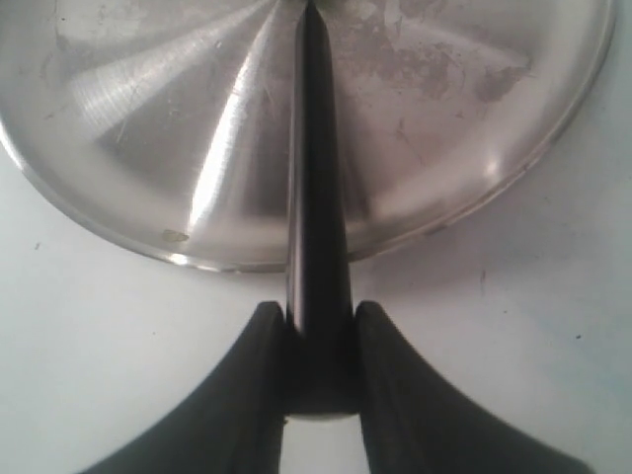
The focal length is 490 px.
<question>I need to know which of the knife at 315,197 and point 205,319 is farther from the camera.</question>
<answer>That's point 205,319.</answer>
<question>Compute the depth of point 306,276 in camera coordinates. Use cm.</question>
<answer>12cm from the camera.</answer>
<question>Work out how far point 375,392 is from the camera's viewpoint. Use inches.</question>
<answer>Close to 3in.</answer>
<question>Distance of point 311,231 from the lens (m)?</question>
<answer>That's 0.12m.</answer>
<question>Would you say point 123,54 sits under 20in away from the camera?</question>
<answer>Yes.</answer>
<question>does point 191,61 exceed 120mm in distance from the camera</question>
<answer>Yes.</answer>
